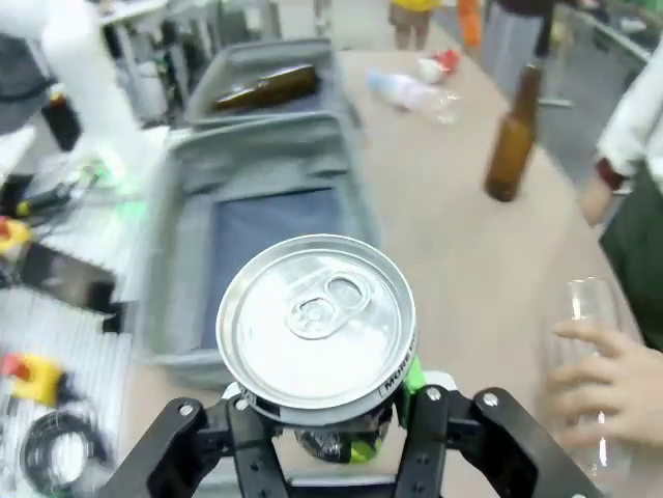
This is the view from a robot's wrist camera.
[request] At what distance from the camera does the point at (545, 231) appear in cm? Roughly is fine. Digits only.
[reply] 44
[request] What's the z-distance of the small red can at pixel (448, 60) from the camera in cm? Roughly is fine. Digits only.
[reply] 69
[request] Depth comparison between the point at (523, 23) and the point at (452, 105): which is farther?
[reply] point at (523, 23)
